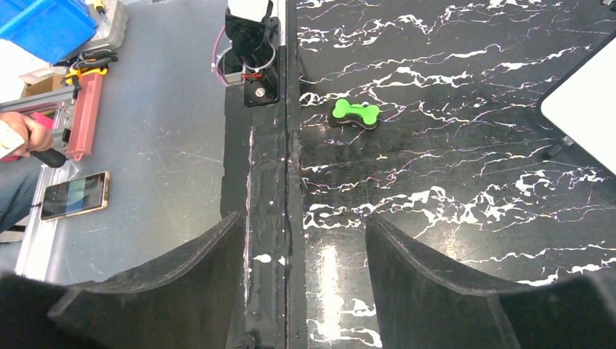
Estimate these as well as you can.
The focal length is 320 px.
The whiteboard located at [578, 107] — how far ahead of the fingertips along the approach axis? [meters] around 0.23m
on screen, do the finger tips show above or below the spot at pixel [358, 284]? above
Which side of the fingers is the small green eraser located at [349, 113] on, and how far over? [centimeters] right 8cm
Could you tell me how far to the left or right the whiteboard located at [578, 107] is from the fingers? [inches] right 14in
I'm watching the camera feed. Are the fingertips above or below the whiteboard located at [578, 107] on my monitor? below
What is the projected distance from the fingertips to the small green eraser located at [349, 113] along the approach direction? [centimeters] around 32cm
